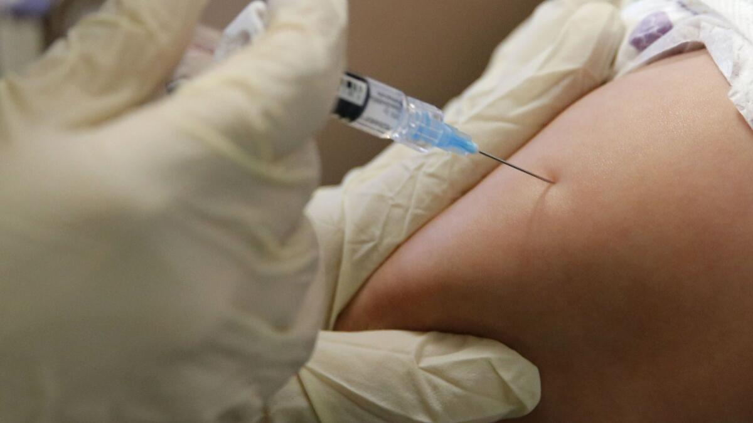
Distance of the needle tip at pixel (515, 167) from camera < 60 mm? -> No
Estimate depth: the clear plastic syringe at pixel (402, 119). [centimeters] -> 11.0 cm
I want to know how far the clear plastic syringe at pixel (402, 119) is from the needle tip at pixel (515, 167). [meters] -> 0.026 m
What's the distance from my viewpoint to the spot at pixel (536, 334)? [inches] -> 4.8 in
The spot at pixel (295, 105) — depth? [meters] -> 0.088 m
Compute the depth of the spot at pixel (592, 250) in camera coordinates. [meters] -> 0.116 m
